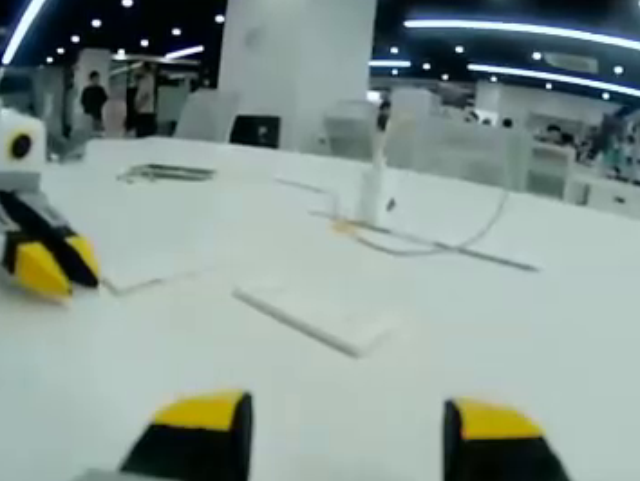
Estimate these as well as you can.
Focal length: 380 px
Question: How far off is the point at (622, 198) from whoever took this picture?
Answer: 1.8 metres.

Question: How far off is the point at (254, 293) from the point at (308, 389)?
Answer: 0.1 metres

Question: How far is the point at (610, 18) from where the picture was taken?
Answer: The depth is 3.1 metres.

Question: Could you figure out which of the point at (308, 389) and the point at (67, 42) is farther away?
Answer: The point at (67, 42) sits farther back.

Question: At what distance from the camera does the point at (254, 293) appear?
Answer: The point at (254, 293) sits about 0.3 metres away.

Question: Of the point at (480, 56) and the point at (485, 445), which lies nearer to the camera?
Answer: Going with the point at (485, 445).

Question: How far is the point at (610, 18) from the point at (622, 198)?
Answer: Close to 3.3 metres.

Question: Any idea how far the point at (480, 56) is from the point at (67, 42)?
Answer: About 6.6 metres apart.

